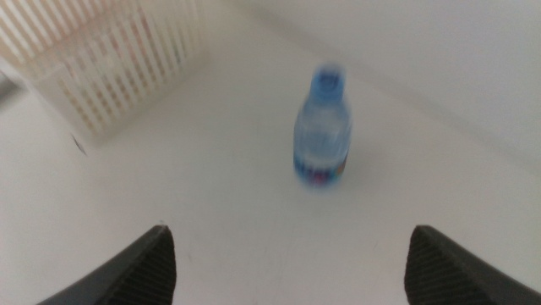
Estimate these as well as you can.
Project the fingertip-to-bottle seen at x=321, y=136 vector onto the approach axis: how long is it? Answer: 0.281 m
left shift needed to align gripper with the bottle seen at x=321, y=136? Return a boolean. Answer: false
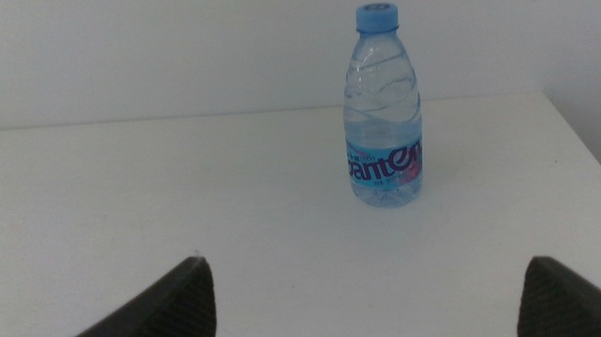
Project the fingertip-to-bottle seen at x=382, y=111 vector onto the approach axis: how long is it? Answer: 0.283 m
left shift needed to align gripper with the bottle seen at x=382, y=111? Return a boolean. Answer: false
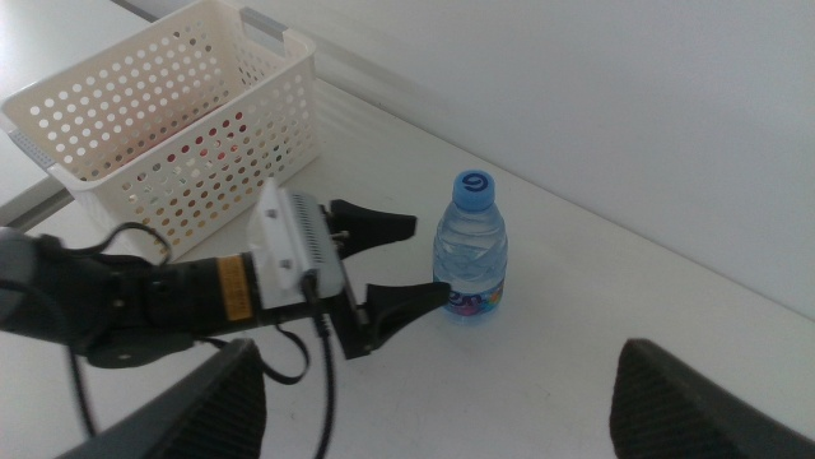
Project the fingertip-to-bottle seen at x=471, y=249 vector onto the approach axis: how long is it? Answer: 0.324 m
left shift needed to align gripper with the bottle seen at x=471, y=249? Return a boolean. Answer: false
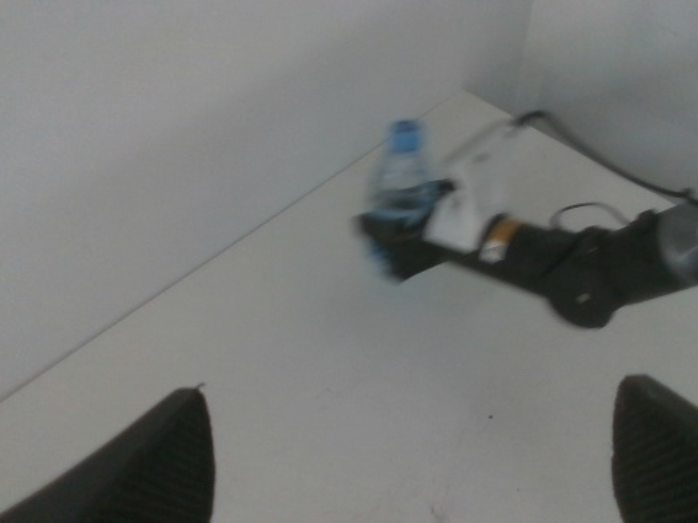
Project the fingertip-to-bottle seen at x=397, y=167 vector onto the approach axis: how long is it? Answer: 0.435 m
